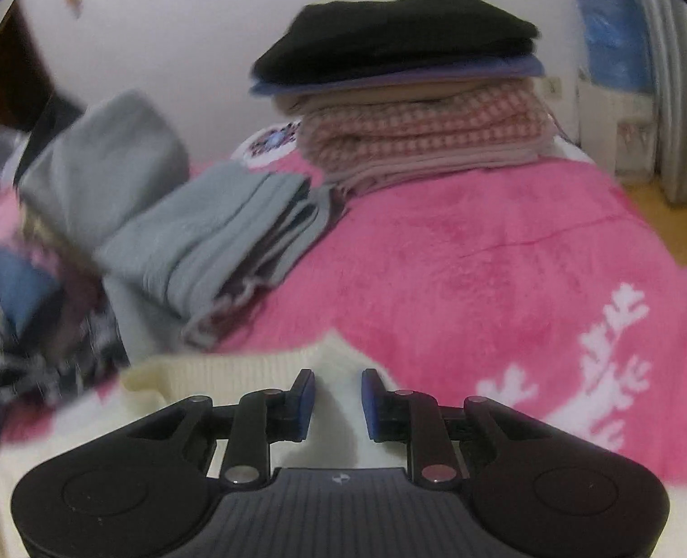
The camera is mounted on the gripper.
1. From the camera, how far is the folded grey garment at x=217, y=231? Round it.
~0.26 m.
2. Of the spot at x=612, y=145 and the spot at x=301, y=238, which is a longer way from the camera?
The spot at x=612, y=145.
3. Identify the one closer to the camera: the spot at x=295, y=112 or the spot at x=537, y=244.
The spot at x=537, y=244.
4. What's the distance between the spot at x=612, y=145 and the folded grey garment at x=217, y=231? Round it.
~1.33 m.
